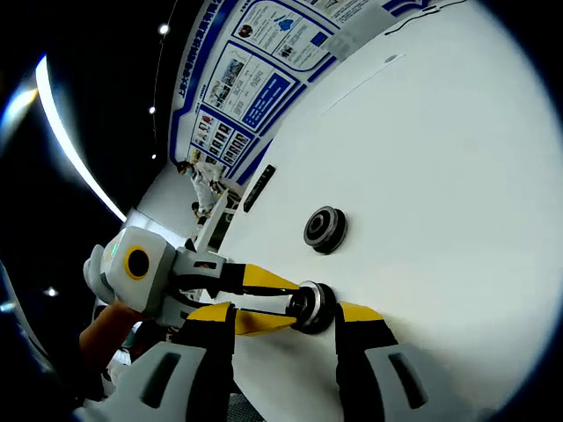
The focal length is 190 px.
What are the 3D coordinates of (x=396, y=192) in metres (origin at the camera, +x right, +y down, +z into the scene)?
(0.090, -0.020, 0.131)

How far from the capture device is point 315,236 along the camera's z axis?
166mm

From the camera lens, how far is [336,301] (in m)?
0.129

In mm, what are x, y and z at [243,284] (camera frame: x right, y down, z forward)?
(-33, 53, 139)

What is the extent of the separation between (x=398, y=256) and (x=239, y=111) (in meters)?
2.700

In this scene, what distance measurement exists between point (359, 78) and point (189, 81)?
8.847ft

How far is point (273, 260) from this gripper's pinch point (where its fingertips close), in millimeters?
129

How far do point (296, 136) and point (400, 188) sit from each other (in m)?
0.454

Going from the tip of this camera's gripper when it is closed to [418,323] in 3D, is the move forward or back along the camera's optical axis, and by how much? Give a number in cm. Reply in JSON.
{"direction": "back", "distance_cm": 5.6}

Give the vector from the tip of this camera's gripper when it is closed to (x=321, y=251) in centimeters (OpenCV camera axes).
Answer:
(3.0, -3.0, 4.4)

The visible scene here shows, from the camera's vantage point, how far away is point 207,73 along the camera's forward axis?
1.735 m

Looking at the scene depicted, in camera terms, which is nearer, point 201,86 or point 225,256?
point 225,256

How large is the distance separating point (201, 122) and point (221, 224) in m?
1.775

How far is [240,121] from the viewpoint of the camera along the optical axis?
238.5 cm

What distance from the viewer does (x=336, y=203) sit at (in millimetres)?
196

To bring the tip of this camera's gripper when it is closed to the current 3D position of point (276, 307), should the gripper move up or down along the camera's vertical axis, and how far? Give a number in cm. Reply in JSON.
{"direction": "down", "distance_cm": 3.7}

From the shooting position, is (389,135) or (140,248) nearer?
(140,248)

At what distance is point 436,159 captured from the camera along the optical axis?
104 millimetres

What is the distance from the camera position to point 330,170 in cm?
24.6

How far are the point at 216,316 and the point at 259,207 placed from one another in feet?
1.249

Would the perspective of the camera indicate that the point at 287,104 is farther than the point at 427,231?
Yes

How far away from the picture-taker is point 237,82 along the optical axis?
182.9 centimetres

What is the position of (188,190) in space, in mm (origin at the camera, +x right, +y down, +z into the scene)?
(-2172, -621, 3764)

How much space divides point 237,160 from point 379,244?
10.837 ft

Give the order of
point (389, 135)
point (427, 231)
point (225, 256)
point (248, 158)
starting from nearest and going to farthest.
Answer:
point (427, 231), point (389, 135), point (225, 256), point (248, 158)

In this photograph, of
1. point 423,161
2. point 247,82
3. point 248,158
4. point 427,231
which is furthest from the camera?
point 248,158

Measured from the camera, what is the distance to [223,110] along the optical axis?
88.71 inches
